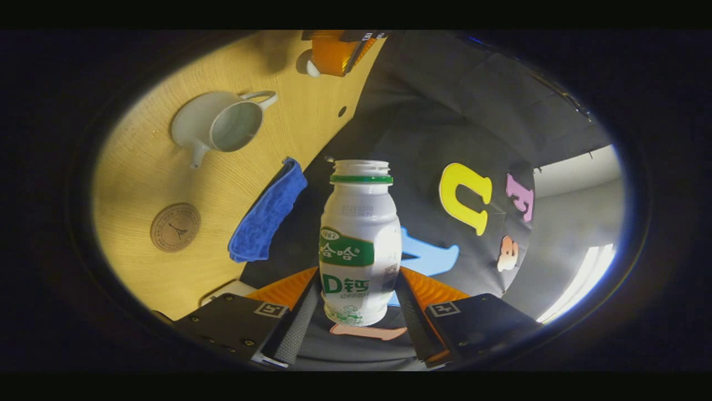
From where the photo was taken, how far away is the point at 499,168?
2.090ft

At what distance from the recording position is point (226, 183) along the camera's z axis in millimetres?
205

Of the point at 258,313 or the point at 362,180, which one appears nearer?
the point at 258,313

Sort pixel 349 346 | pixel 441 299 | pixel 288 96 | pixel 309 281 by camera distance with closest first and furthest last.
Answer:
pixel 441 299 < pixel 309 281 < pixel 288 96 < pixel 349 346

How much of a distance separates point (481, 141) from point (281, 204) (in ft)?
2.69

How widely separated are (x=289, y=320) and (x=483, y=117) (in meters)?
1.04

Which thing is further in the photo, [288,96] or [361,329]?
[361,329]

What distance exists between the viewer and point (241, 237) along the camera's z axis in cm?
26.9

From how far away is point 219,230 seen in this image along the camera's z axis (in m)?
0.22

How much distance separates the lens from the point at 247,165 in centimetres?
23.6

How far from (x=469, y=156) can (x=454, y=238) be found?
1.318 ft

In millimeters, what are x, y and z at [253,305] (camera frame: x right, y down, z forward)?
(-51, 57, 65)

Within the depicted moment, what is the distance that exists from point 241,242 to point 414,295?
0.974 ft

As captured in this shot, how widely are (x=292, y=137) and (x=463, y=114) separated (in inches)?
30.48

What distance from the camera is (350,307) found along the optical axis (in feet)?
0.36

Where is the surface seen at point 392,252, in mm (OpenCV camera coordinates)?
(24, 37, 110)

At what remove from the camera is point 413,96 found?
0.68 metres

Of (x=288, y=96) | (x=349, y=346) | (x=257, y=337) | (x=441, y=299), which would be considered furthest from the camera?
(x=349, y=346)

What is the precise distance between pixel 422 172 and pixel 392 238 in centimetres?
56.4

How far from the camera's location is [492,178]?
25.05 inches

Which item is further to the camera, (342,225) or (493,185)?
(493,185)

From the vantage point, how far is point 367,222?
0.10m

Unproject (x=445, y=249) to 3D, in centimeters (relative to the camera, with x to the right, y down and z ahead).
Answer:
(27.7, 16.4, 49.9)
